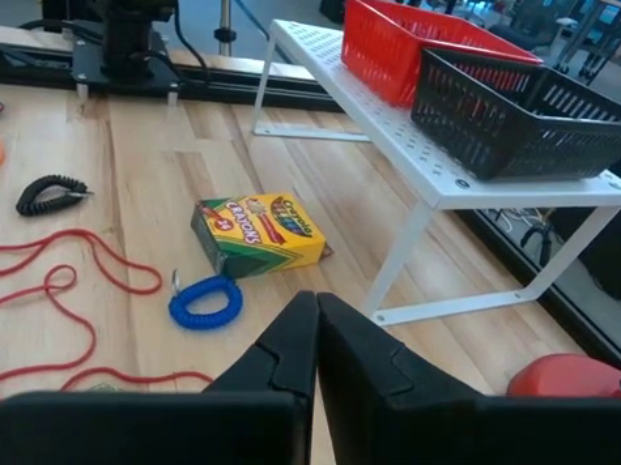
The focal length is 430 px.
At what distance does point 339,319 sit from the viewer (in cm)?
8.7

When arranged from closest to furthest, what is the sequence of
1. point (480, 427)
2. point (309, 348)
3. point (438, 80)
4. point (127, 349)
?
point (480, 427) < point (309, 348) < point (127, 349) < point (438, 80)

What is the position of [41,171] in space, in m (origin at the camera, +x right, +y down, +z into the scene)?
(-0.247, -0.056, 0.372)

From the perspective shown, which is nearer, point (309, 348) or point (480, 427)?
point (480, 427)

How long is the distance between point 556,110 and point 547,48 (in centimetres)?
447.7

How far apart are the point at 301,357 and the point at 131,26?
0.53m

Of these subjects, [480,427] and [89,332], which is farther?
[89,332]

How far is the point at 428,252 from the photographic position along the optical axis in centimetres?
45.6

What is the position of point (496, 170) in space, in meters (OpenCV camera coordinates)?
(0.116, -0.039, 0.274)

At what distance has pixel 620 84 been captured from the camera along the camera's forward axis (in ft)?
11.59

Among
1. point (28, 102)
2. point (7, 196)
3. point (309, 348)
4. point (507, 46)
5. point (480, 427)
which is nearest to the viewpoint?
point (480, 427)

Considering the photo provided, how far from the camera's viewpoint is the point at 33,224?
0.32 m

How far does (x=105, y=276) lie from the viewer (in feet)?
1.01

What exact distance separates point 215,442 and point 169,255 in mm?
327

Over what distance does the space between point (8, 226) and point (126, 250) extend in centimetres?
9.1

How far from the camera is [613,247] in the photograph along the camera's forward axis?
7.018ft

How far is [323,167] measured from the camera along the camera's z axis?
52.9 centimetres

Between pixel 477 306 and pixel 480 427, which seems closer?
pixel 480 427

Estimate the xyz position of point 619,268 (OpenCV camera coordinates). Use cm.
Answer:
(147.1, 17.3, 210.6)

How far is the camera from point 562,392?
320mm

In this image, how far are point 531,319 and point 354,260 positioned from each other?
0.592 feet

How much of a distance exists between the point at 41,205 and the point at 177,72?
29.0 cm

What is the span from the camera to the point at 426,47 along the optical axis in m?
0.31
